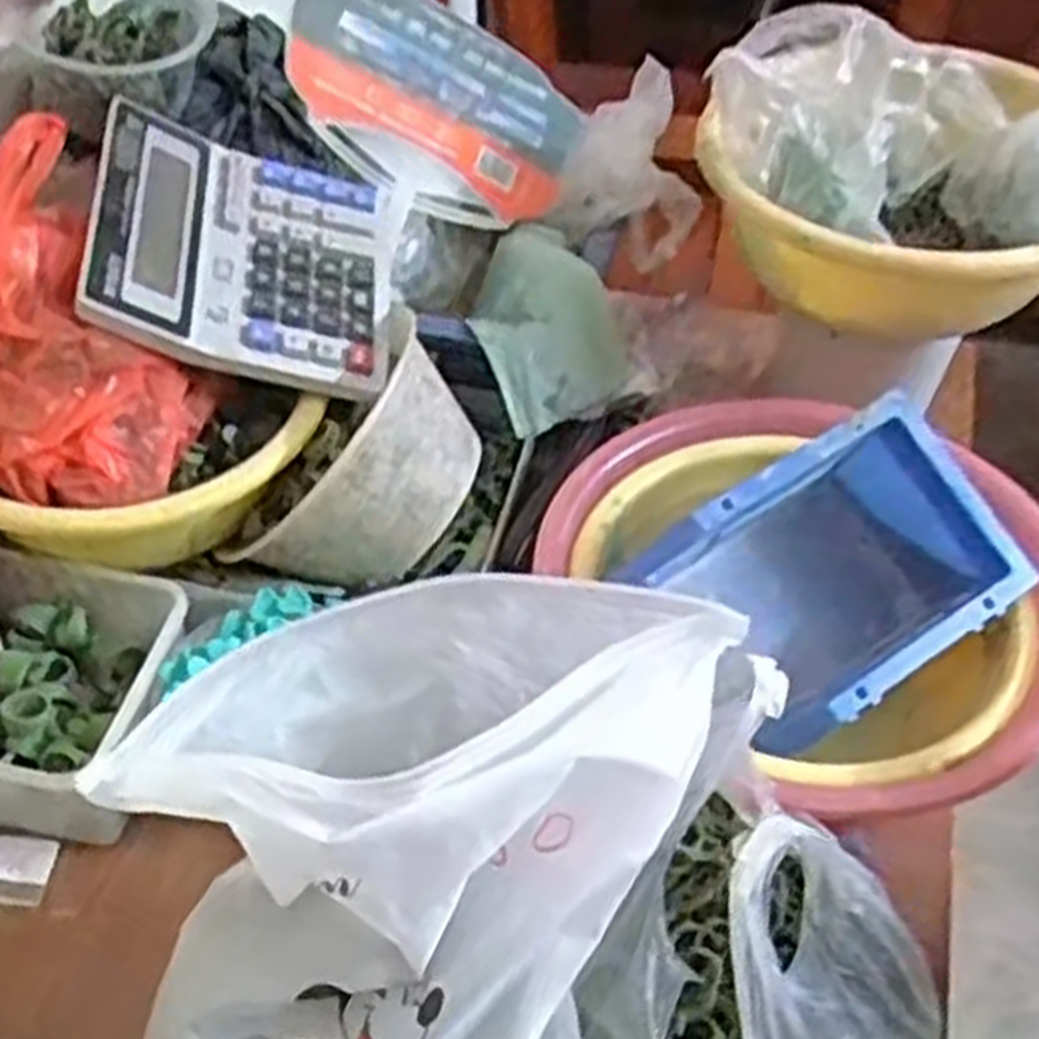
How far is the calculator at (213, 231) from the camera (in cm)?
65.4
